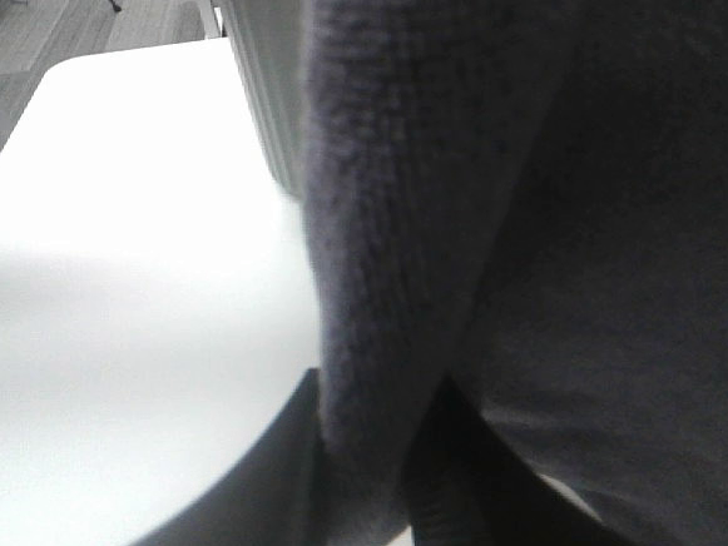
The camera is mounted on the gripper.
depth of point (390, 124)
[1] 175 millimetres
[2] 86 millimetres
2
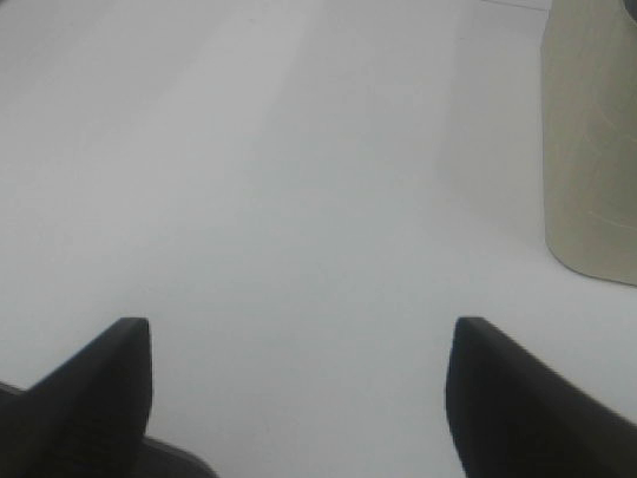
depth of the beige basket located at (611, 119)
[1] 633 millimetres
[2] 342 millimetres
2
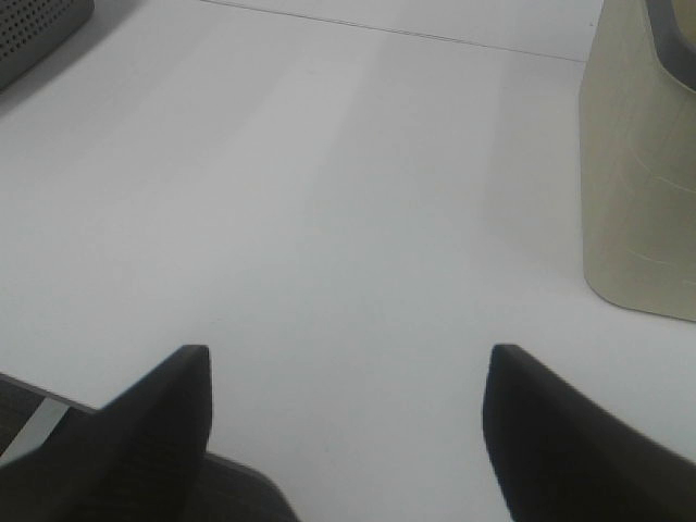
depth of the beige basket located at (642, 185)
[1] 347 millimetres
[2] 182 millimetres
1
